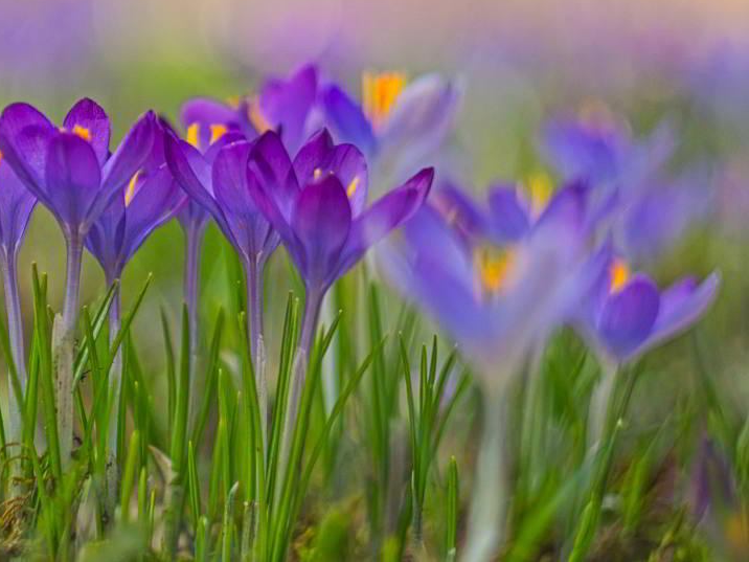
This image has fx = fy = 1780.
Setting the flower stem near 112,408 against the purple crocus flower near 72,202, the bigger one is the purple crocus flower.
